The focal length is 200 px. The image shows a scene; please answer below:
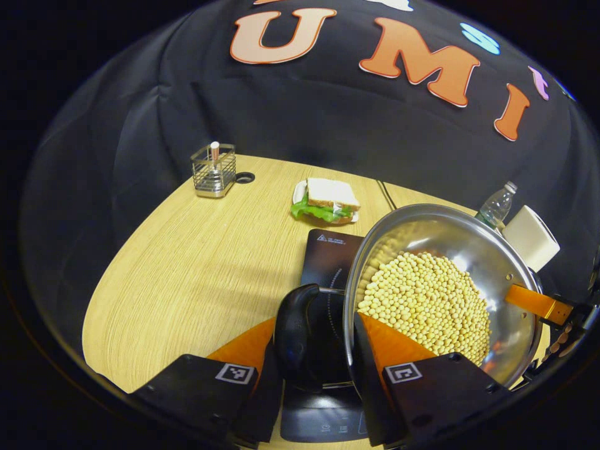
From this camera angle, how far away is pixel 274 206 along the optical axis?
414mm

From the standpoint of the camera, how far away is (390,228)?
0.166 meters

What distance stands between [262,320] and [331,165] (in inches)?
21.64

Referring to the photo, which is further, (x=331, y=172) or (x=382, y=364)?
(x=331, y=172)

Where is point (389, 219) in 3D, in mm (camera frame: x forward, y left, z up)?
(160, -77, 5)

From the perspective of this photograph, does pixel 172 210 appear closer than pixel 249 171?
Yes

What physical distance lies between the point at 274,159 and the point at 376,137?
322 millimetres

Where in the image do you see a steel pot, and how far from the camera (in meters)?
(466, 240), 0.180 meters

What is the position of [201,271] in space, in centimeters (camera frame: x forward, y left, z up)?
(27.2, 15.2, -7.9)

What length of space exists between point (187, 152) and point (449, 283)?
0.843m

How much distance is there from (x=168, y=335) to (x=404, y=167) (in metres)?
0.754

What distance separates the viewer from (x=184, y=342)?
0.182m

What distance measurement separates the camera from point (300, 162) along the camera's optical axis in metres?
0.628

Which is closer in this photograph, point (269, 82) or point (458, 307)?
point (458, 307)

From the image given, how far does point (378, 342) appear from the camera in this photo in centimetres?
8.4

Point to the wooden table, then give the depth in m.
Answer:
(185, 262), 0.279 m

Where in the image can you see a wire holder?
(213, 172)

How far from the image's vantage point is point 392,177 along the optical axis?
60.9cm

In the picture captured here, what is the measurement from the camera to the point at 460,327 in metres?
0.129

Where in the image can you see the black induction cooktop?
[325,250]

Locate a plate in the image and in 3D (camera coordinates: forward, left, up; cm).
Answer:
(299,194), at (44.2, 0.1, 7.9)

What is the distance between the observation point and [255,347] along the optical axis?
87 millimetres
